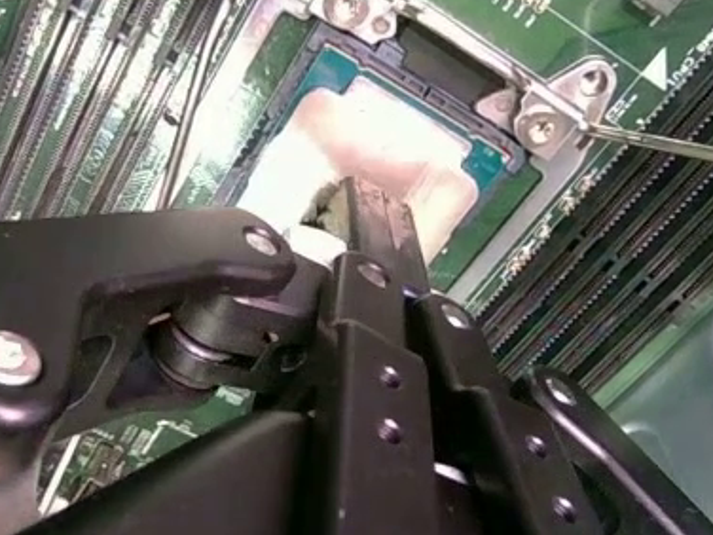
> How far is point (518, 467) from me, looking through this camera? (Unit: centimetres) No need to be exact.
~9 centimetres.
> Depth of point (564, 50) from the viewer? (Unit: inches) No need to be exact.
~6 inches.
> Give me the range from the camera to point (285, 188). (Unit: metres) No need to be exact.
~0.16 metres.
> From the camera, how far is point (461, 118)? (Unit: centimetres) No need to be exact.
~16 centimetres.
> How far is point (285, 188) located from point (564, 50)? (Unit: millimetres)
~63 millimetres.
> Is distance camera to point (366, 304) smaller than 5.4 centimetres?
Nope.
